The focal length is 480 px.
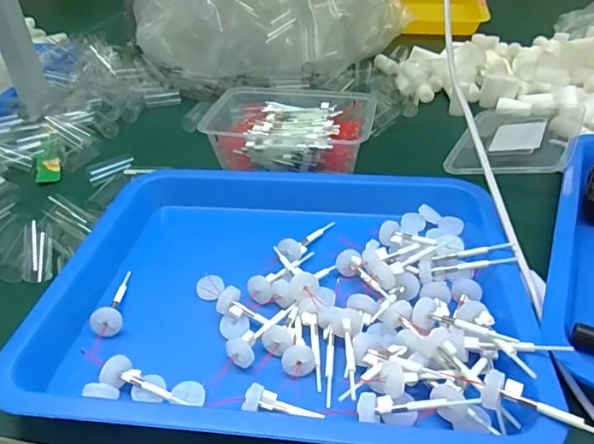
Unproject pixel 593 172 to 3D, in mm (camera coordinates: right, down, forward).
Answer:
(282, -47, 459)

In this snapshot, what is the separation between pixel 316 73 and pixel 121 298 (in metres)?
0.445

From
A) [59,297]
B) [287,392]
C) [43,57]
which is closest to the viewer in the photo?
[287,392]

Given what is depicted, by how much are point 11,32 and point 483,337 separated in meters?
0.651

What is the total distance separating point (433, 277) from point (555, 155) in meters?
0.211

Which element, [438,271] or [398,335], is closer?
[398,335]

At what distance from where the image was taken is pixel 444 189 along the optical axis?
0.431 metres

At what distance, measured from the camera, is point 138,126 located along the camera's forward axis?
0.639 meters

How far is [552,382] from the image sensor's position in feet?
0.890

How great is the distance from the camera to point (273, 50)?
2.165 feet

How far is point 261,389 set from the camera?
0.285 m

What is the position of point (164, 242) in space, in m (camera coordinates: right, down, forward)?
(-0.124, 0.019, 0.454)

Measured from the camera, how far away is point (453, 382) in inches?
11.16

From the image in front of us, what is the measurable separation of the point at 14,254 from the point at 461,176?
42.3cm

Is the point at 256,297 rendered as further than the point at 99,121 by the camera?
No

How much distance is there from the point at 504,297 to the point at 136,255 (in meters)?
0.297

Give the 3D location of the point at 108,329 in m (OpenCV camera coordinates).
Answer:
(-0.132, 0.075, 0.338)

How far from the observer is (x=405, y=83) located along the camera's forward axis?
676 mm

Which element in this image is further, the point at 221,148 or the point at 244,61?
the point at 244,61

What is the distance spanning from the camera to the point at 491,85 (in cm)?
62.5

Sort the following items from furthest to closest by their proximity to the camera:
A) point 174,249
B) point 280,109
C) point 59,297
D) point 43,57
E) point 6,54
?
1. point 43,57
2. point 6,54
3. point 280,109
4. point 174,249
5. point 59,297

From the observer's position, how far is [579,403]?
0.290 meters

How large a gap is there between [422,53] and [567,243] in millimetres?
437
